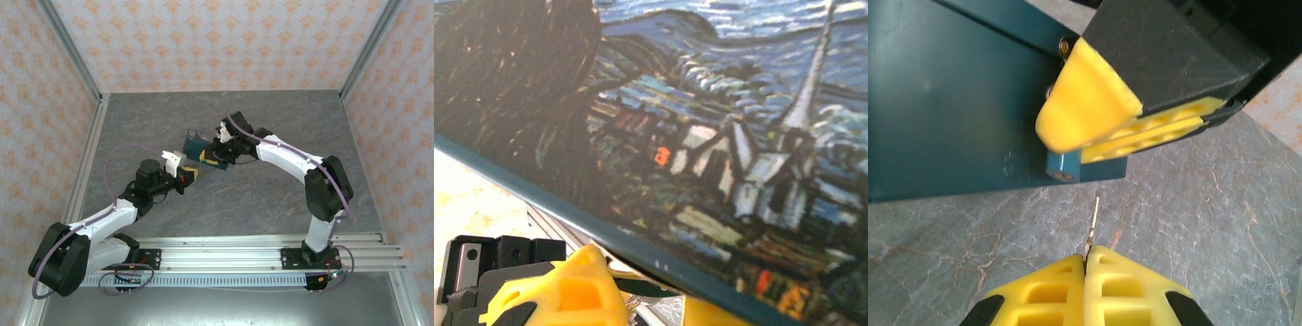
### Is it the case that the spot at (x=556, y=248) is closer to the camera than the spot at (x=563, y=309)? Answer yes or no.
no

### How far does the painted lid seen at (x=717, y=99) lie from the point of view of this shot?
The depth of the painted lid seen at (x=717, y=99) is 6.7 centimeters.

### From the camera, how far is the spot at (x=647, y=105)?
The spot at (x=647, y=105) appears at a camera distance of 7.2 centimeters.

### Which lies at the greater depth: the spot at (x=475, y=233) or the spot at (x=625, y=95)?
Ranking the spot at (x=475, y=233) and the spot at (x=625, y=95) by depth, the farther comes out as the spot at (x=475, y=233).

